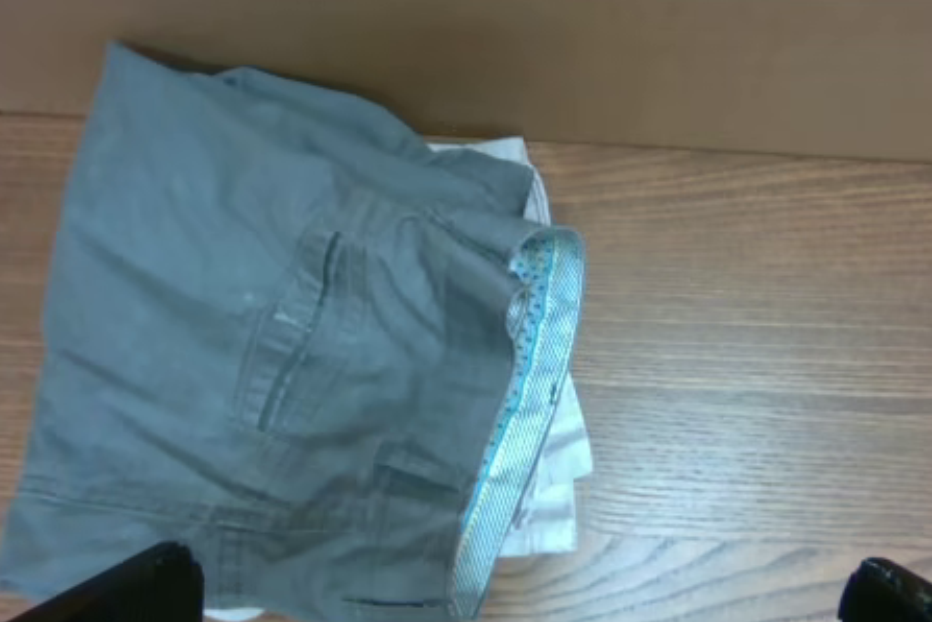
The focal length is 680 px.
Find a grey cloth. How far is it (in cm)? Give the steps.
Location: (311, 312)
Edges: (250, 604), (354, 97)
Size in the image = sqrt((354 - 250)**2 + (604 - 97)**2) = 518 px
Actual size ~ 25.8 cm
Depth = focal length * actual size / size in the image = 680 * 25.8 / 518 = 33.9 cm
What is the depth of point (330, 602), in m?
0.29
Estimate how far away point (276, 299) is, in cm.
35.5
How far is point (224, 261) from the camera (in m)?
0.35
